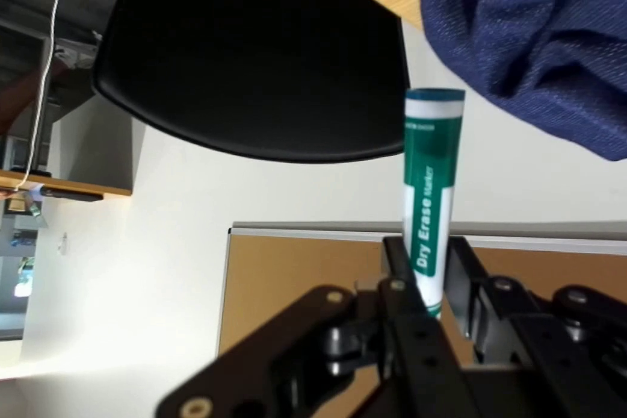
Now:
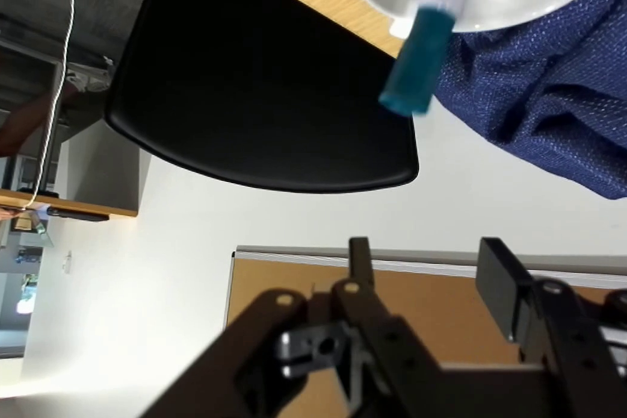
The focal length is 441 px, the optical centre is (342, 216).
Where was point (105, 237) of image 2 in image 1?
[100, 218]
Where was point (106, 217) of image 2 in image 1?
[100, 196]
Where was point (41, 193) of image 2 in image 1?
[33, 172]
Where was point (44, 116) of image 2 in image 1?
[33, 94]
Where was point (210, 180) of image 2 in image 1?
[205, 152]
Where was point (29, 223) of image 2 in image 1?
[23, 204]
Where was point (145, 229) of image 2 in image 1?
[141, 208]
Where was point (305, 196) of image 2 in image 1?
[302, 170]
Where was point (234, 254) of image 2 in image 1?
[231, 230]
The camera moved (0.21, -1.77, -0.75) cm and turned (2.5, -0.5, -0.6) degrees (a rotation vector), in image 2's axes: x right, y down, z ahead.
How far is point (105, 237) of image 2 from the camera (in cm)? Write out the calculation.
Same point in image 1: (100, 218)
Lens distortion: small
Without the rotation = (100, 218) rotated by (-2.5, 0.5, 0.6) degrees = (105, 235)
Shift in y = 235 - 237 = -2 px, too small to triangulate
Depth ≈ 222.7 cm
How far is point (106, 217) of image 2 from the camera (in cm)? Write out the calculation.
Same point in image 1: (100, 196)
Lens distortion: small
Without the rotation = (100, 196) rotated by (-2.5, 0.5, 0.6) degrees = (105, 213)
Shift in y = 213 - 217 = -4 px, too small to triangulate
Depth ≈ 197.7 cm
